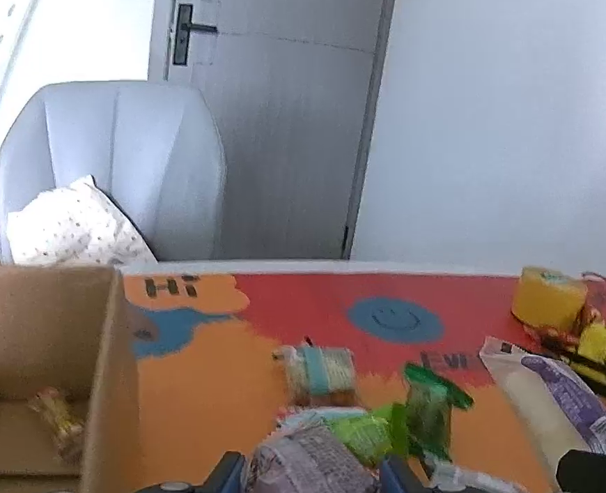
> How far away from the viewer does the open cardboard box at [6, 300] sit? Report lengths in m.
0.273 meters
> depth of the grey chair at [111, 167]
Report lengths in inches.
40.0 inches
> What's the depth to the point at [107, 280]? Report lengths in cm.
28.4 centimeters
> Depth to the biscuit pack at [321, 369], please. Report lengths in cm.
35.3 centimeters
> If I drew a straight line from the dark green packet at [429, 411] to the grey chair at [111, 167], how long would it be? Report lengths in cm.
89.5 centimeters
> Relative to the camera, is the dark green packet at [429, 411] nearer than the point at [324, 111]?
yes
